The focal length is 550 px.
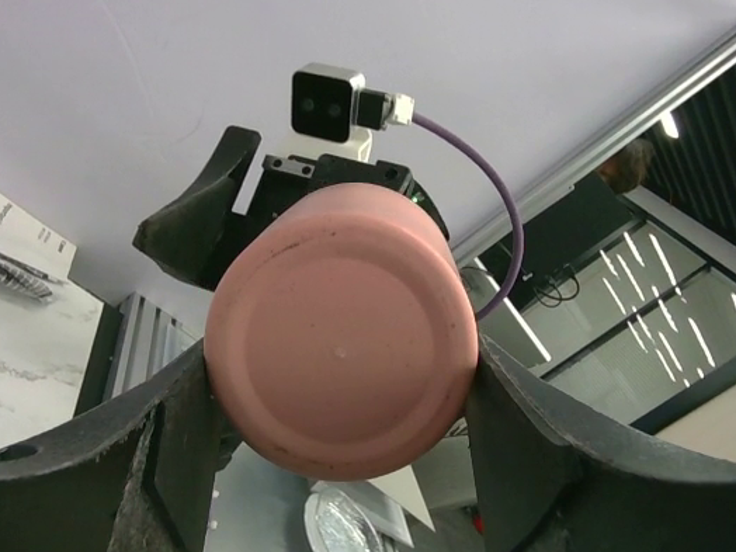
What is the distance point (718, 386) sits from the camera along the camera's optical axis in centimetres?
397.5

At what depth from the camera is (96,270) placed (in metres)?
0.77

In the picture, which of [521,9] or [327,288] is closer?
[327,288]

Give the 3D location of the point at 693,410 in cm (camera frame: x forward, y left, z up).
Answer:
(403.7, -236.2, -98.1)

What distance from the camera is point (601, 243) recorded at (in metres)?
1.06

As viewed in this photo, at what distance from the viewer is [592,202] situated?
101.3 cm

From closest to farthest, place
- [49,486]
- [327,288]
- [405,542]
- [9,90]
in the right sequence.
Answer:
1. [49,486]
2. [327,288]
3. [9,90]
4. [405,542]

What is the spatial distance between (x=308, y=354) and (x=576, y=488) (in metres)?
0.06

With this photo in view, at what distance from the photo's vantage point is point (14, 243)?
63.5 centimetres

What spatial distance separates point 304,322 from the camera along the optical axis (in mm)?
117

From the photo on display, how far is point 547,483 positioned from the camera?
82 millimetres

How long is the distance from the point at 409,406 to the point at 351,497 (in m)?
0.83

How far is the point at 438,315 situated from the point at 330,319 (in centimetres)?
2.3

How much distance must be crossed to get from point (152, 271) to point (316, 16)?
418 mm

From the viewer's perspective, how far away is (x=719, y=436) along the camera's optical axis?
3875 millimetres

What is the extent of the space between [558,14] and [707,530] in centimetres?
78.6

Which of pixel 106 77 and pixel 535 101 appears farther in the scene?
pixel 535 101

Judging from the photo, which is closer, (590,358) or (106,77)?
(106,77)

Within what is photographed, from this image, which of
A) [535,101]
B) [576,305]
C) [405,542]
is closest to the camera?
[535,101]

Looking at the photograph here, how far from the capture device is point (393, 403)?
122 millimetres

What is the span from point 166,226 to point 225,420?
0.491 ft

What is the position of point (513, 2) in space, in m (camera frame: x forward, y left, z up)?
(0.692, -0.182, 0.344)

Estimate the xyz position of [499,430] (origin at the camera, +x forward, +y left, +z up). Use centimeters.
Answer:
(10.8, -2.5, -3.0)
